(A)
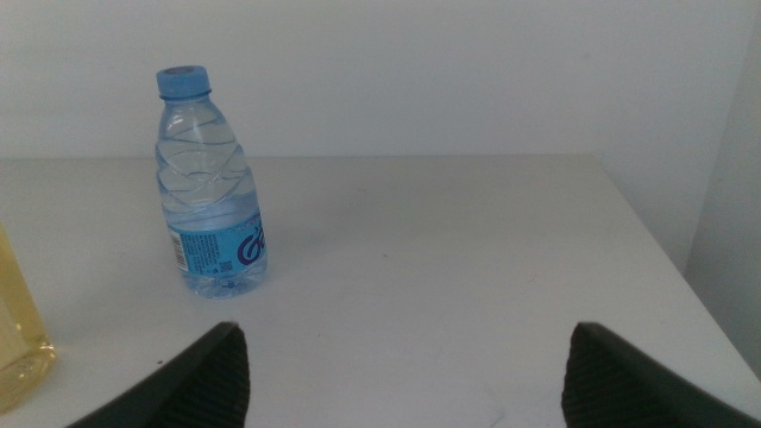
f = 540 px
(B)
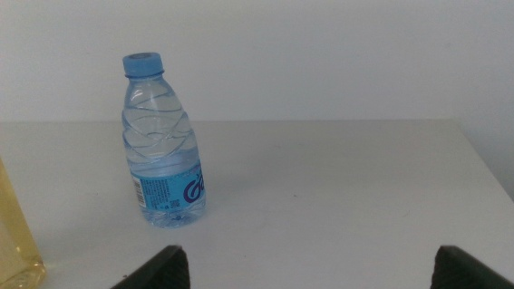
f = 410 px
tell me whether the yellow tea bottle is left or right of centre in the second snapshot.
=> Left
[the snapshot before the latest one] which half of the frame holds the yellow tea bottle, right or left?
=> Left
